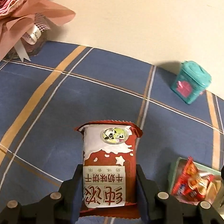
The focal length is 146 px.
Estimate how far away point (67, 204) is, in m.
0.072
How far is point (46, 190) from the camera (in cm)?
21.2
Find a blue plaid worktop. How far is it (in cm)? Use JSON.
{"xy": [25, 115], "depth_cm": 27.0}
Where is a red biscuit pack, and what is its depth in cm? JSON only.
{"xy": [108, 165], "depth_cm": 10.2}
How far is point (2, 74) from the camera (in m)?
0.323
